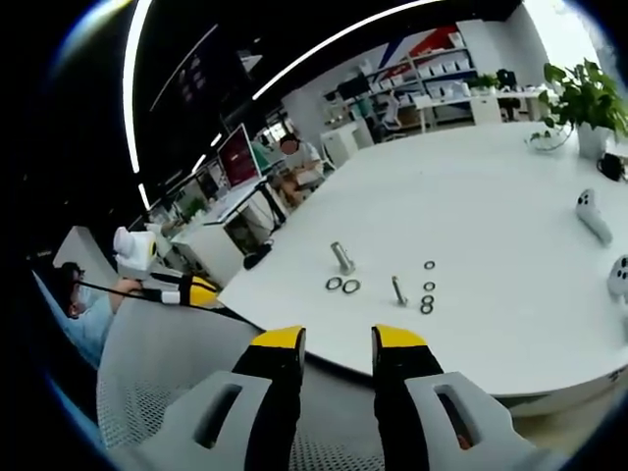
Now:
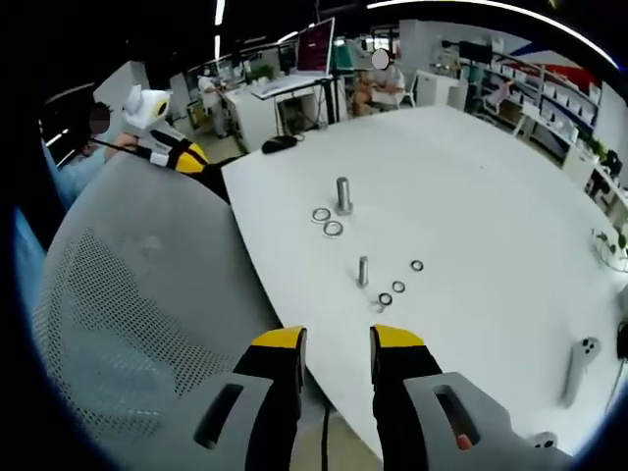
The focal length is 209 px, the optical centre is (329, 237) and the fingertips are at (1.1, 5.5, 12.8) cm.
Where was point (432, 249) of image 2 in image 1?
[432, 248]
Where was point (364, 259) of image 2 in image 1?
[395, 279]
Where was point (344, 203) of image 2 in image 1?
[346, 263]
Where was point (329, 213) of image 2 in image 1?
[339, 279]
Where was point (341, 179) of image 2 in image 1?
[334, 244]
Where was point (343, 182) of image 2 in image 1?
[337, 245]
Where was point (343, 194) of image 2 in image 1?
[342, 256]
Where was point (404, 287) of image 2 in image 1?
[434, 284]
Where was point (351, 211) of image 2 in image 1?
[355, 266]
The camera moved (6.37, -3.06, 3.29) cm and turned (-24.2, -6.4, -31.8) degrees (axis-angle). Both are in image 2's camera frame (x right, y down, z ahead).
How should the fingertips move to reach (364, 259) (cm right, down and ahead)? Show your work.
In image 1: (395, 279)
Lens distortion: small
Without the rotation = (395, 279) rotated by (24.2, 6.4, 31.8) degrees = (410, 229)
Shift in x = 410 - 364 = 46 px
Pixels from centre = 410 - 329 = 81 px
Depth = (focal length * move right - pixels from centre * move ahead) / shift = (209 * 6.37 - 81 * 3.29) / 46 = (1331.33 - 266.49) / 46 = 1064.84 / 46 = 23.1 cm
Right of the camera = (x - centre x) * depth / focal length = (364 - 329) * 23.1 / 209 = 3.9 cm
Down from the camera = (y - centre y) * depth / focal length = (259 - 237) * 23.1 / 209 = 2.4 cm
From the fingertips = (right, down, depth) - fingertips = (3.9, 2.4, 23.1) - (1.1, 5.5, 12.8) = (2.8, -3.1, 10.3) cm
Would closing now pinch that exact spot? no
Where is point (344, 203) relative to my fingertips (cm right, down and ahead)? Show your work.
In image 1: (346, 263)
Lens distortion: small
Without the rotation = (346, 263) rotated by (24.2, 6.4, 31.8) degrees = (378, 189)
Shift in x = 378 - 344 = 34 px
Pixels from centre = 378 - 329 = 49 px
Depth = (focal length * move right - pixels from centre * move ahead) / shift = (209 * 6.37 - 49 * 3.29) / 34 = (1331.33 - 161.21) / 34 = 1170.12 / 34 = 34.4 cm
Right of the camera = (x - centre x) * depth / focal length = (344 - 329) * 34.4 / 209 = 2.5 cm
Down from the camera = (y - centre y) * depth / focal length = (203 - 237) * 34.4 / 209 = -5.6 cm
From the fingertips = (right, down, depth) - fingertips = (2.5, -5.6, 34.4) - (1.1, 5.5, 12.8) = (1.4, -11.1, 21.6) cm
Would closing now pinch that exact spot? no
